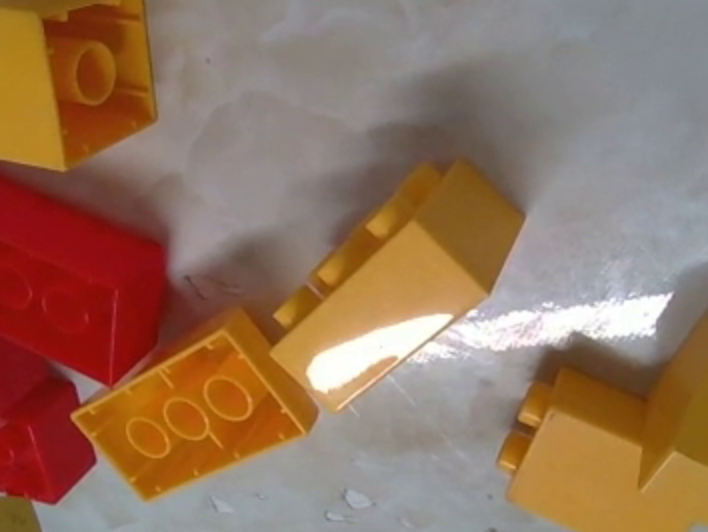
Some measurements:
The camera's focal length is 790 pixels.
Question: For the spot at column 627, row 457 and the spot at column 75, row 339, whose distance to the camera is larger?
Answer: spot at column 75, row 339

Question: the depth at the spot at column 123, row 47 in centimetres? Round it. Just the number.
Answer: 17

Question: Tell me if the spot at column 421, row 387 is beyond 10 cm from the camera. True or false?
Answer: True

Question: How far does the spot at column 249, row 275 lie from the point of view of this shot in centimetres? Round it. Just the number.
Answer: 20

Question: Where along the depth axis is the spot at column 453, row 447, counting from the camera in centimetres? Round it. Just the number.
Answer: 20

Question: What's the straight distance from the spot at column 239, row 367 over to the spot at column 75, row 339 in centimetres? Round it. Just the number.
Answer: 4

